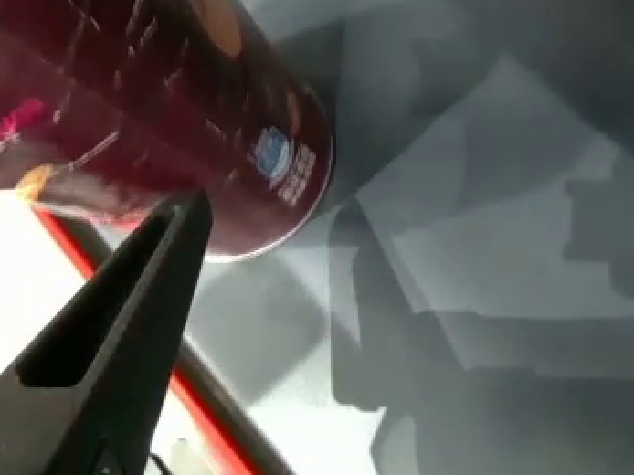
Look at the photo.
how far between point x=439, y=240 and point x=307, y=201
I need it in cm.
Roughly 4.5 cm.
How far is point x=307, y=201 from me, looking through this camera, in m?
Roughly 0.186 m.
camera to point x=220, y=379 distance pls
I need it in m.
Roughly 0.207 m.
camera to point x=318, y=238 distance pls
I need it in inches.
Roughly 8.1 in.
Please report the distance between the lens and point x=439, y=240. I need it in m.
Roughly 0.194 m.
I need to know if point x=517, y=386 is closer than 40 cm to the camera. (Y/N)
Y.
